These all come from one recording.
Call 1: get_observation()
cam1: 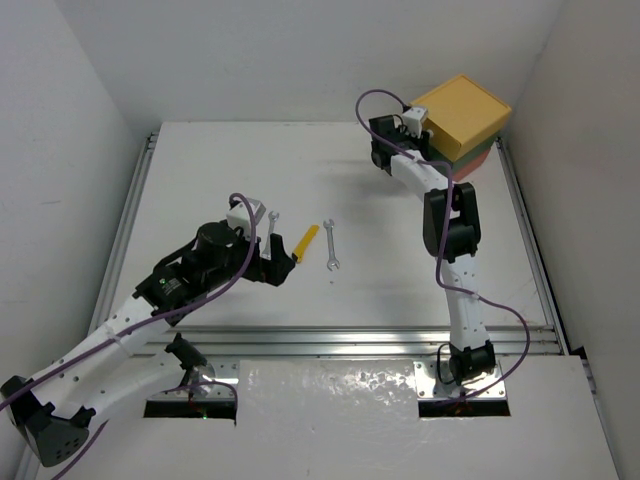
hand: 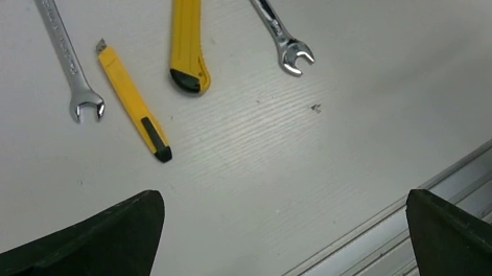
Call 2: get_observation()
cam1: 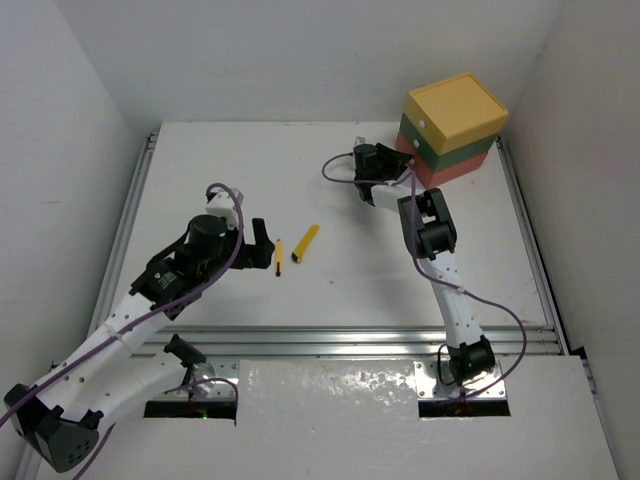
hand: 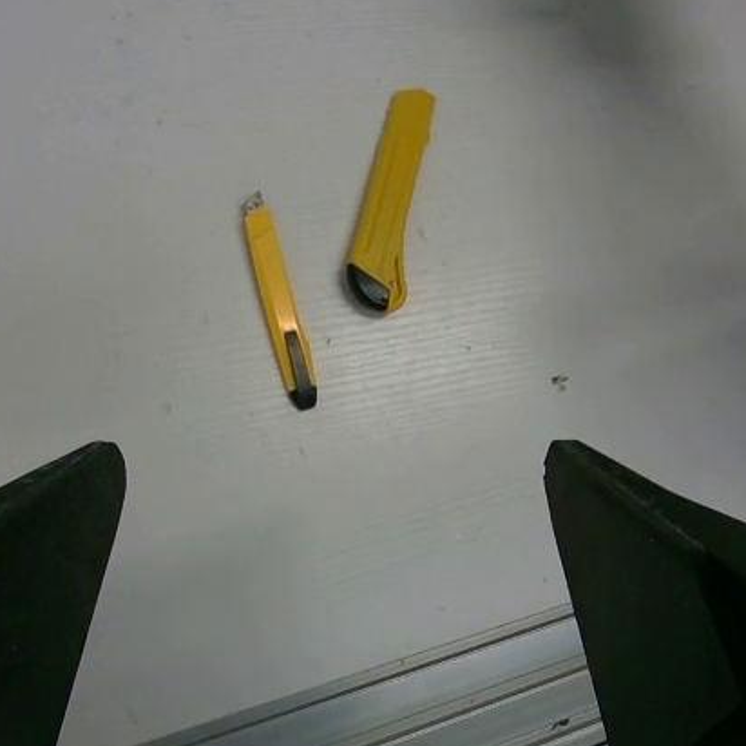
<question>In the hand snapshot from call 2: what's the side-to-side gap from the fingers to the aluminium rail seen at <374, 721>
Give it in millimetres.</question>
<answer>13 right</answer>
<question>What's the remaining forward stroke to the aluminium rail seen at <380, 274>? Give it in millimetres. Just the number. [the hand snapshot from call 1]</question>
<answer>69</answer>
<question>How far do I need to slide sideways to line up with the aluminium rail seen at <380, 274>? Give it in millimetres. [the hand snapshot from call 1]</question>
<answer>81 right</answer>
